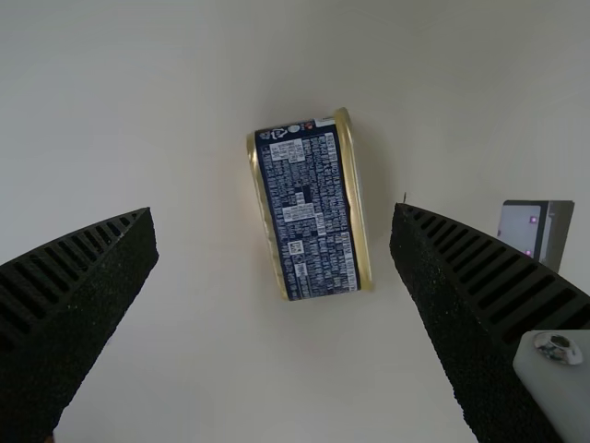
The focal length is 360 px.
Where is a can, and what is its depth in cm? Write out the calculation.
Pixel: (301, 161)
Opposite edges: (296, 123), (325, 294)
Size in the image = √((325 - 296)² + (294 - 123)²) = 173 px
True size ≈ 8.8 cm
Distance = focal length × true size / size in the image = 360 × 8.8 / 173 = 18.3 cm
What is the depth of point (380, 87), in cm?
21.0
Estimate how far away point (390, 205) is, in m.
0.230
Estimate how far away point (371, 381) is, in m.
0.268
